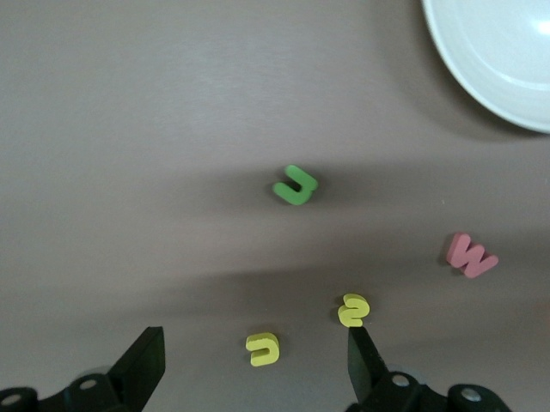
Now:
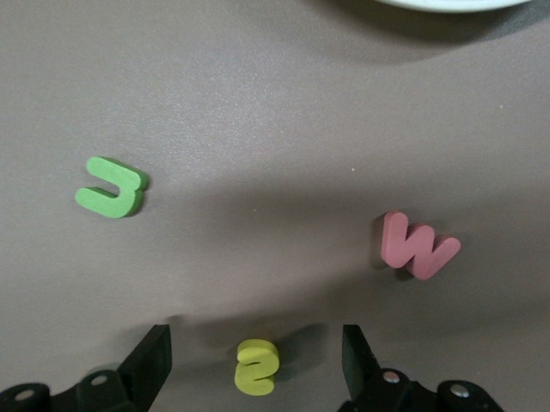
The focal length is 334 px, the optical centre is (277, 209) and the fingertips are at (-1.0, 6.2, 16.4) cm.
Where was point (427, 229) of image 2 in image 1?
[480, 247]
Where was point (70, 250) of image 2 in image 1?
[258, 218]
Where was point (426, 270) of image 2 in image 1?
[473, 272]
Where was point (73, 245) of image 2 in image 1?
[260, 216]
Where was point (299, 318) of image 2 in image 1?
[385, 286]
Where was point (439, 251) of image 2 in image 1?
[484, 262]
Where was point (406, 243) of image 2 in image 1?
[466, 254]
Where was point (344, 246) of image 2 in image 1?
[425, 247]
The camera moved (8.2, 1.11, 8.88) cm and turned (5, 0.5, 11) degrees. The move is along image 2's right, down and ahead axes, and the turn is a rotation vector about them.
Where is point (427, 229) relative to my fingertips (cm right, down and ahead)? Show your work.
In image 1: (480, 247)
Lens distortion: small
Corrected for the turn = (480, 247) rotated by (-5, -0.5, -11) degrees = (484, 237)
Parallax in x = 484 - 427 = 57 px
Pixels from centre = 484 - 277 = 207 px
Depth = (focal length * move right - pixels from centre * move ahead) / parallax = (334 * 8.2 - 207 * 8.88) / 57 = (2738.8 - 1838.16) / 57 = 900.64 / 57 = 15.8 cm
Right of the camera = (x - centre x) * depth / focal length = (427 - 277) * 15.8 / 334 = 7.1 cm
Down from the camera = (y - centre y) * depth / focal length = (229 - 209) * 15.8 / 334 = 0.9 cm
Offset = (right, down, depth) - fingertips = (7.1, 0.9, 15.8) - (-1.0, 6.2, 16.4) = (8.1, -5.3, -0.6) cm
Is that point where the fingertips would close? no
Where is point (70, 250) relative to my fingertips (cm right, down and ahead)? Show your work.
In image 1: (258, 218)
Lens distortion: small
Corrected for the turn = (258, 218) rotated by (-5, -0.5, -11) degrees = (260, 251)
Parallax in x = 260 - 70 = 190 px
Pixels from centre = 260 - 277 = -17 px
Depth = (focal length * move right - pixels from centre * move ahead) / parallax = (334 * 8.2 - (-17) * 8.88) / 190 = (2738.8 - (-150.96)) / 190 = 2889.76 / 190 = 15.2 cm
Right of the camera ≈ -9.6 cm
Down from the camera ≈ 1.9 cm
Offset = (right, down, depth) - fingertips = (-9.6, 1.9, 15.2) - (-1.0, 6.2, 16.4) = (-8.6, -4.3, -1.2) cm
Is that point where the fingertips would close? no
